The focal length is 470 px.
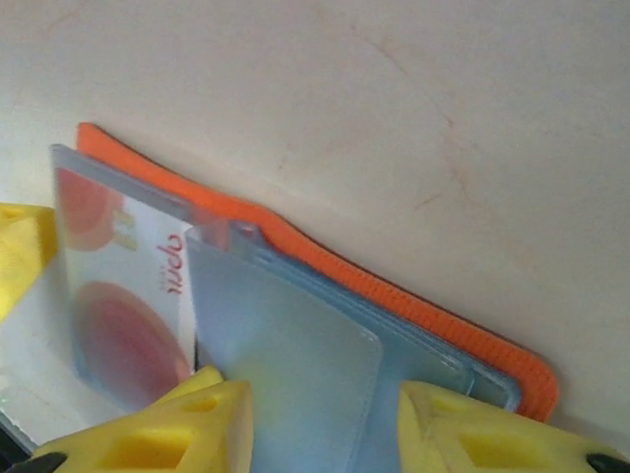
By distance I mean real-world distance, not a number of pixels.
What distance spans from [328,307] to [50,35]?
121 mm

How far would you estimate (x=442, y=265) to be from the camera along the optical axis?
0.299 ft

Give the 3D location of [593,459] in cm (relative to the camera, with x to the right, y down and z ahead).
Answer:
(3.8, 3.0, 6.3)

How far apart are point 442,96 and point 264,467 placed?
108 millimetres

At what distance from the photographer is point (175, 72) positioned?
0.117 meters

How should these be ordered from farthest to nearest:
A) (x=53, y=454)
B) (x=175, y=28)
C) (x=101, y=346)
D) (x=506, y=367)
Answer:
(x=101, y=346) > (x=175, y=28) > (x=506, y=367) > (x=53, y=454)

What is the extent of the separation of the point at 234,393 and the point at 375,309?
3.4 cm

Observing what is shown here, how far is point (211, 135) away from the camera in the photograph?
11.7cm

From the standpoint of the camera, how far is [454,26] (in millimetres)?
76

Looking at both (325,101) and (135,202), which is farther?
(135,202)

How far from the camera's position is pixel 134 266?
0.445 ft

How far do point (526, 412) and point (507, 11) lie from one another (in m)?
0.070

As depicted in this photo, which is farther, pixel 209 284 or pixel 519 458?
pixel 209 284

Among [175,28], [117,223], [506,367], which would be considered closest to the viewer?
[506,367]

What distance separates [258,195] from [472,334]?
58 mm

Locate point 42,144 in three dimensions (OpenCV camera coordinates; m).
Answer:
(-0.098, -0.033, 0.168)

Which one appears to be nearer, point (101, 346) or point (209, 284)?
point (209, 284)

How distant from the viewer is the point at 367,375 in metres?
0.101

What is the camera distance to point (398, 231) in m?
0.094

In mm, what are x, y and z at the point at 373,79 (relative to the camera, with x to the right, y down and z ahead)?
(11, -29, 87)

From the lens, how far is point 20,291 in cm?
17.6

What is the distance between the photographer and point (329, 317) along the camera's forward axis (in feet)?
0.335

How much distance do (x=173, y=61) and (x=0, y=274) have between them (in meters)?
0.107
